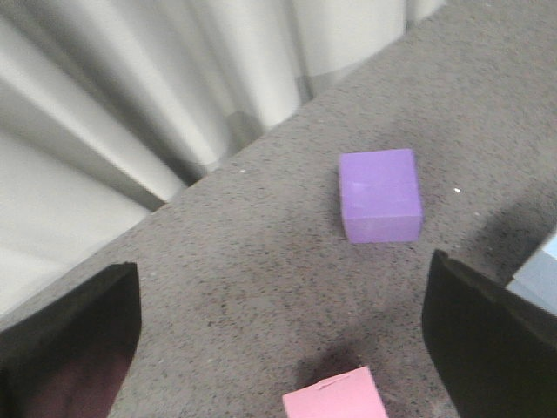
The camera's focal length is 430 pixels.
I wonder if the purple cube @ (380, 194) is further away from the camera than the pink cube @ (335, 397). (Y/N)
Y
How far off is the purple cube @ (380, 194) from the pink cube @ (335, 397)? (in centimeters) A rough figure will do. Answer in a sentence.
The pink cube @ (335, 397) and the purple cube @ (380, 194) are 15 centimetres apart.
How far is the point at (191, 311) located from the point at (218, 165)? (in centimeters) A rough figure will do. Answer in a sentence.
distance from the point at (191, 311) to the point at (218, 165) is roughly 15 centimetres
is the point at (126, 303) further away than 5 centimetres from cam
(Y/N)
Y
Give an estimate of the distance between the point at (299, 213) and the point at (540, 266). (in centimeters) A rough figure will do. Answer in a sentence.
Measured point to point, the point at (299, 213) and the point at (540, 266) are 20 centimetres apart.
From this vantage point, how far off is the point at (400, 30)? (in centimeters) A rough figure will do. Answer in a sentence.
The point at (400, 30) is at a depth of 47 centimetres.
whats closer to the camera the point at (218, 165) or the point at (540, 266)
Answer in a sentence.
In the depth comparison of the point at (218, 165) and the point at (540, 266), the closer one is the point at (540, 266).
